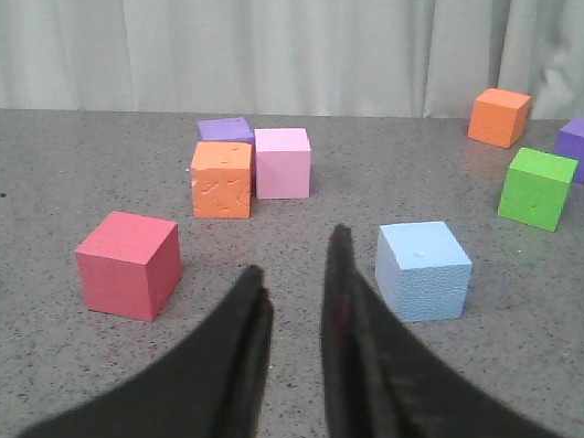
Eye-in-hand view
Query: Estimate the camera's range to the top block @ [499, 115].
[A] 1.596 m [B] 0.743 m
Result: B
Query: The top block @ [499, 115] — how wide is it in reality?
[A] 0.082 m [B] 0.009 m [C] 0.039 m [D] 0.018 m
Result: A
